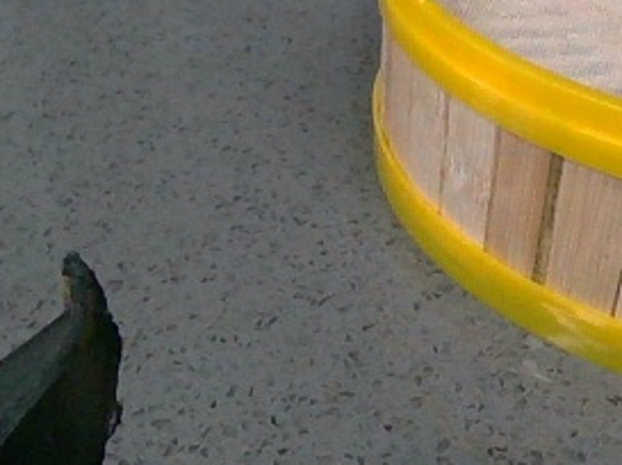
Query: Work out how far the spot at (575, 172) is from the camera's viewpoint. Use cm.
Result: 19
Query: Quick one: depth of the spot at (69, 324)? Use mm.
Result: 94
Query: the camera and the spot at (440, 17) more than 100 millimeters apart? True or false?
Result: True.
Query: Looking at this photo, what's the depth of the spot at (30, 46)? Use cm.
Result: 35
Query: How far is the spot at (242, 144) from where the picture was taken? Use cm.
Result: 29
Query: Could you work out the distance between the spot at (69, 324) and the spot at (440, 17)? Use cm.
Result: 14
